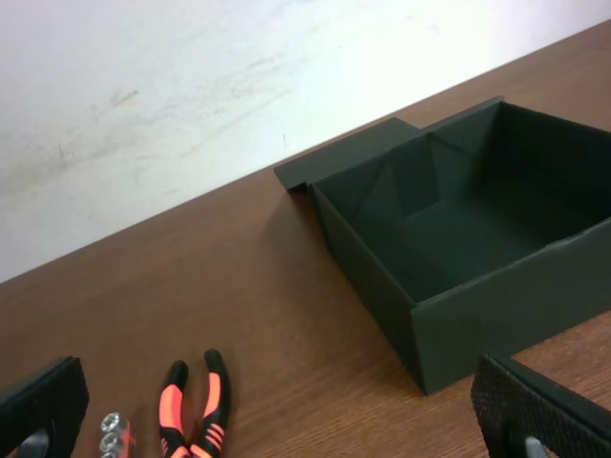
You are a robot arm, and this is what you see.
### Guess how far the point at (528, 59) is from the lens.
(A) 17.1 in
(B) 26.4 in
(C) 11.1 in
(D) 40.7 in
B

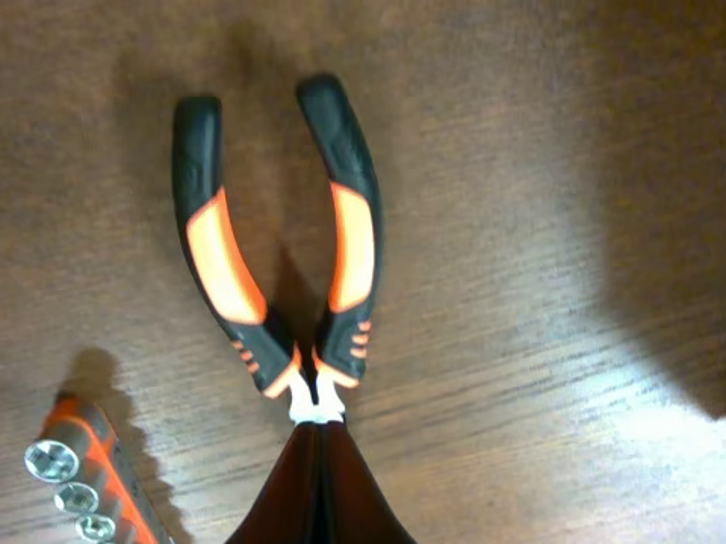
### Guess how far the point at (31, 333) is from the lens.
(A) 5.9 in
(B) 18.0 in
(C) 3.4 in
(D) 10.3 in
A

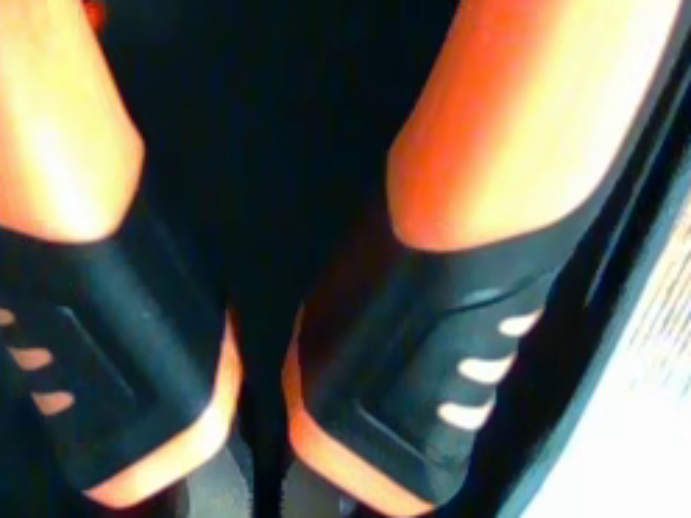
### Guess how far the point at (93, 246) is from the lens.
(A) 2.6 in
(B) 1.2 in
A

